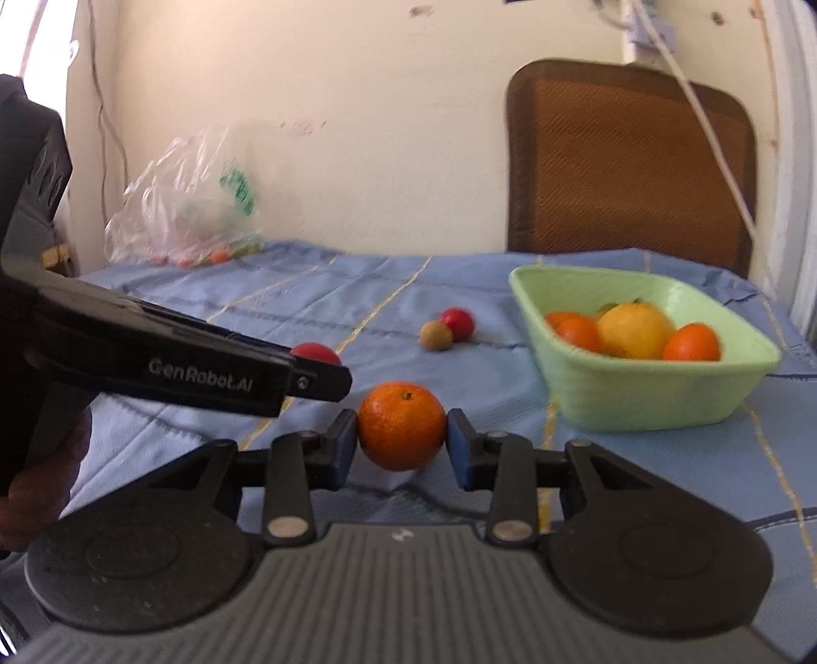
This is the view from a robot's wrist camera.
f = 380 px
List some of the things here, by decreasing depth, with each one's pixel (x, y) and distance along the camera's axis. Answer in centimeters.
clear plastic bag: [194, 204]; 54.0 cm
brown mesh chair: [602, 156]; 40.3 cm
red fruit: [461, 322]; 29.1 cm
small brown fruit: [435, 335]; 27.6 cm
yellow fruit: [636, 330]; 18.9 cm
light green plastic bowl: [592, 392]; 17.0 cm

